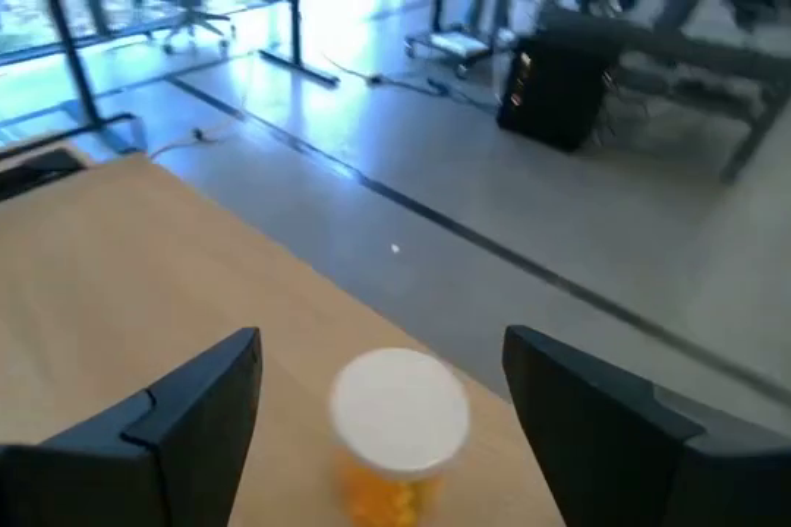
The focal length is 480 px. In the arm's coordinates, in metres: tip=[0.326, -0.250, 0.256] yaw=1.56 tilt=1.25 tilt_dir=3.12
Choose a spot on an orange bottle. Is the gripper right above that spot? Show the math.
Orange bottle: at (399, 425)
Going straight down, the gripper lands at: (373, 454)
Error right in the image ≈ 0.009 m
Error up in the image ≈ 0.009 m
Image right, in the arm's axes = (cos(yaw), sin(yaw)) = (cos(1.56), sin(1.56)) = (0.011, 1.000)
Image up, in the arm's axes = (-sin(yaw), cos(yaw)) = (-1.000, 0.011)
Move = error right · image right + error up · image up = 0.009 · (0.011, 1.000) + 0.009 · (-1.000, 0.011) = (-0.009, 0.009) m
New position = tip + move = (0.326, -0.250) + (-0.009, 0.009) = (0.317, -0.241) m
Distance to move = √((-0.009)² + 0.009²) = 0.013 m
Lined up (within 0.02 m)? 0.013 < 0.02, so yes
